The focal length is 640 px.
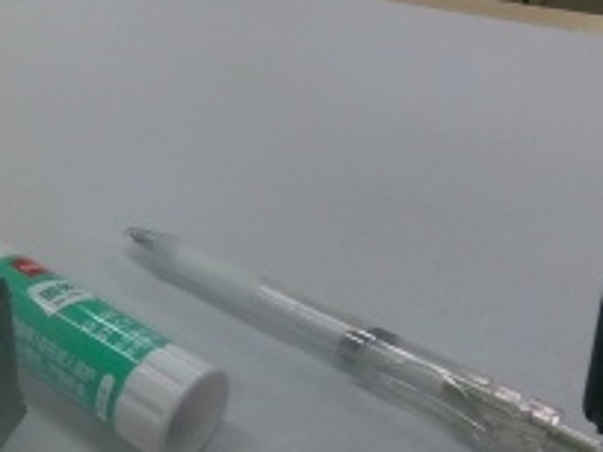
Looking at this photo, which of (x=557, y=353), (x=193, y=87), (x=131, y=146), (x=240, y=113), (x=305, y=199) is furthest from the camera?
(x=193, y=87)

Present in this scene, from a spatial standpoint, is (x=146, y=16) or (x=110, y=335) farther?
(x=146, y=16)

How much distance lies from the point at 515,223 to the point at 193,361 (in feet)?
0.448

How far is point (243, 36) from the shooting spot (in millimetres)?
368

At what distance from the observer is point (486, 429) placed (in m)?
0.155

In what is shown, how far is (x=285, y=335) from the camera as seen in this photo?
0.595 feet

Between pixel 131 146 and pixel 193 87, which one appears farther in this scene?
pixel 193 87

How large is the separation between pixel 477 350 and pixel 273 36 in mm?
244

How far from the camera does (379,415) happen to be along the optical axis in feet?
0.526

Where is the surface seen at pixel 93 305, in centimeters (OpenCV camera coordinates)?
(-5.1, 1.9, 15.2)

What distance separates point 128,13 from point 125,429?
1.052 ft

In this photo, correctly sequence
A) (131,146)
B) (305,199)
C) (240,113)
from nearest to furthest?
1. (305,199)
2. (131,146)
3. (240,113)

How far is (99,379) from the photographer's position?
0.455 ft

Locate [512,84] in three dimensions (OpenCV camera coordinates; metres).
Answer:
(0.101, -0.068, 0.323)

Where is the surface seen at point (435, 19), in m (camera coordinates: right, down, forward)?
(0.078, -0.122, 0.396)

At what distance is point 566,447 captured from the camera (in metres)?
0.151

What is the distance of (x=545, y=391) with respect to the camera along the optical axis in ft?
0.558

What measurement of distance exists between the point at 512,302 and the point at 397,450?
0.219 ft

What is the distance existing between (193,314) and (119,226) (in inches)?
2.08

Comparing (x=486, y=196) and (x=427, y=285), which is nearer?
(x=427, y=285)

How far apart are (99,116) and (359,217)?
0.133 meters

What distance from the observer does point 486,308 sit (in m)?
0.194

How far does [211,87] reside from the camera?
0.312m
